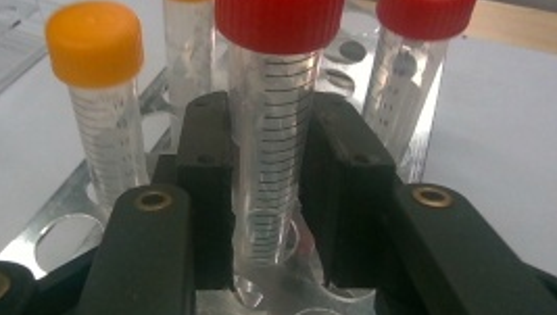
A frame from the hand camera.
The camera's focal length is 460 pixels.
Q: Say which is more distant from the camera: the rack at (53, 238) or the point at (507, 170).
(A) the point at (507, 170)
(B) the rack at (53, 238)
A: A
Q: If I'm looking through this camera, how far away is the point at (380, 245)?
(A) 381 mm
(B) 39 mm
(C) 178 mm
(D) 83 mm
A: D
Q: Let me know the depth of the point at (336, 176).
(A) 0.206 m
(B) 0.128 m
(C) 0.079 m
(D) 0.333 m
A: C
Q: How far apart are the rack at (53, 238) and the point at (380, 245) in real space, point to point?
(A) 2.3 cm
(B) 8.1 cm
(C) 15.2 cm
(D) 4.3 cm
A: B
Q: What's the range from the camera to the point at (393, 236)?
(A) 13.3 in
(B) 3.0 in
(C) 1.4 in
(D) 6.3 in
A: B
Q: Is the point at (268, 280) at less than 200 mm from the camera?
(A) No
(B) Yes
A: B
